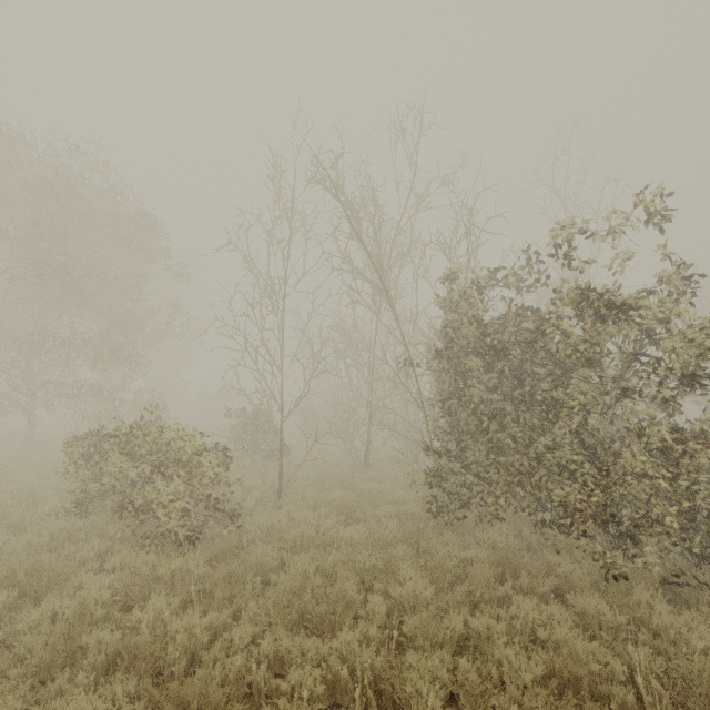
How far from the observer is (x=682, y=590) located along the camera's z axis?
19.3ft

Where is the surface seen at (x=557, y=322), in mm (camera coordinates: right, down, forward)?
(3342, -540, 5859)

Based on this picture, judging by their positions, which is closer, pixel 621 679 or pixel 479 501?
pixel 621 679

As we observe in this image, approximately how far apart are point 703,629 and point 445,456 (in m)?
4.62

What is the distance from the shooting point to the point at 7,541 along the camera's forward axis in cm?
712

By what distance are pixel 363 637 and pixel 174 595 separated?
309cm

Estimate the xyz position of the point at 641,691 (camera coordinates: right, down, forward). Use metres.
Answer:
(3.15, 3.70, 3.90)

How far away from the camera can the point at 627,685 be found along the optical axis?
401 centimetres

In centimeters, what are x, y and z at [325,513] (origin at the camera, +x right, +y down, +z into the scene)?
(-77, 416, 934)

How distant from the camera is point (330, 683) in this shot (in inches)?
156

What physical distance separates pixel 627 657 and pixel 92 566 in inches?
317

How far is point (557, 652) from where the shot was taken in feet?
14.1

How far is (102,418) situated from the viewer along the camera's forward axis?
16172 mm

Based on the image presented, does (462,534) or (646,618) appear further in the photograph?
(462,534)

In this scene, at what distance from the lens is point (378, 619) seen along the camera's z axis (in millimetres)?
4918

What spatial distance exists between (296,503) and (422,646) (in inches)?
220

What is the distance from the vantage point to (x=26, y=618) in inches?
178

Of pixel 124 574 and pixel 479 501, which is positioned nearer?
pixel 124 574

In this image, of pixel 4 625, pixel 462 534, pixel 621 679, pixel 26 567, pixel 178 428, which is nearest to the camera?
pixel 621 679

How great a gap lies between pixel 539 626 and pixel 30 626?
23.1 feet

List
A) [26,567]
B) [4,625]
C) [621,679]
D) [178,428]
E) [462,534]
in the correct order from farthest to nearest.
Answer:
[462,534] > [178,428] > [26,567] > [4,625] > [621,679]

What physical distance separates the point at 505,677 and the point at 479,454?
3.83 m

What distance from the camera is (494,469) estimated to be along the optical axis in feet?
24.0
